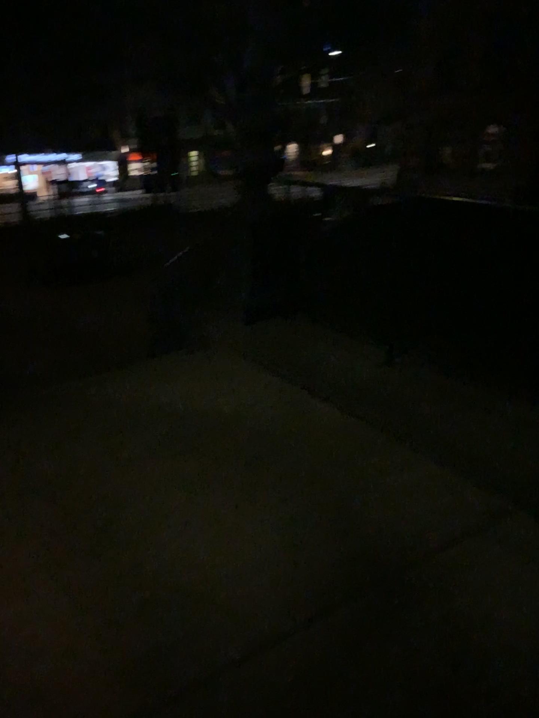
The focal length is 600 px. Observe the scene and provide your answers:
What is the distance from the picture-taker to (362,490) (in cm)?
267

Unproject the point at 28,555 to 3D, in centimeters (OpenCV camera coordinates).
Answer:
(-91, 78, 227)

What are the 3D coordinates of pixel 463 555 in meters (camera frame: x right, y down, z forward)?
(0.73, 0.77, 2.26)

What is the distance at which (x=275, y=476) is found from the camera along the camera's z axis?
2.79m

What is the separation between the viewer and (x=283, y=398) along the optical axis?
360 cm

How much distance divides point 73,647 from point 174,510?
0.74m

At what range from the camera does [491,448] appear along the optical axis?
109 inches

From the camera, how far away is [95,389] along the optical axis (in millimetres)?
3799

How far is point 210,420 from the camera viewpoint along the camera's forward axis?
11.0 feet

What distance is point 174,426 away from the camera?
3291 mm

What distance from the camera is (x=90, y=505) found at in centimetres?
258

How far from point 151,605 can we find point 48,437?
144 cm

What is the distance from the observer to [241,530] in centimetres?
241

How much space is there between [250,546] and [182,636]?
48 cm

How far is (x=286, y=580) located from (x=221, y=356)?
2.29 meters

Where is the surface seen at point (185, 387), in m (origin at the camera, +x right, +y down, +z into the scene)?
(-0.53, 0.23, 3.80)
